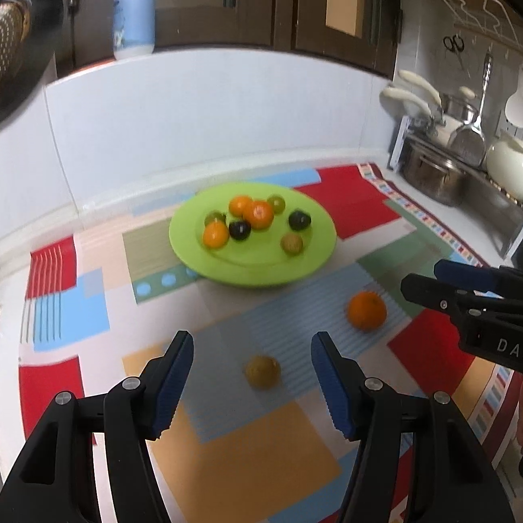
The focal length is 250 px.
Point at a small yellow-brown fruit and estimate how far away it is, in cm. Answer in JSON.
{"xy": [262, 371], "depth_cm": 18.1}
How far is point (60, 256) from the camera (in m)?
0.279
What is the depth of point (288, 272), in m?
0.263
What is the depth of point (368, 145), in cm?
49.5
